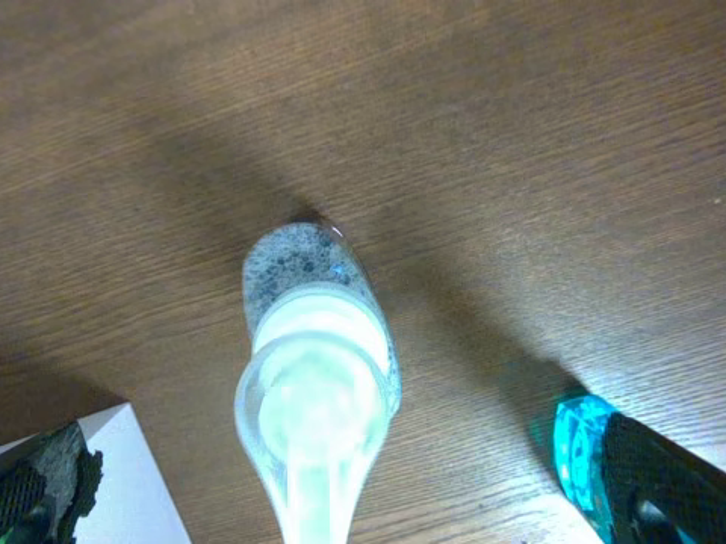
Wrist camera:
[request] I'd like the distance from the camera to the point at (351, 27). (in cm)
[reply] 25.6
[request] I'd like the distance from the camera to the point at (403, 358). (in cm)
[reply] 27.8
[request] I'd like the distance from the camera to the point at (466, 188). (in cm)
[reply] 26.9
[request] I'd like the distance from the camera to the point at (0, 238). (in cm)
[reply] 25.9
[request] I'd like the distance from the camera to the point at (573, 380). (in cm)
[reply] 28.5
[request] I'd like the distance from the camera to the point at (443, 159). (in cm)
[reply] 26.6
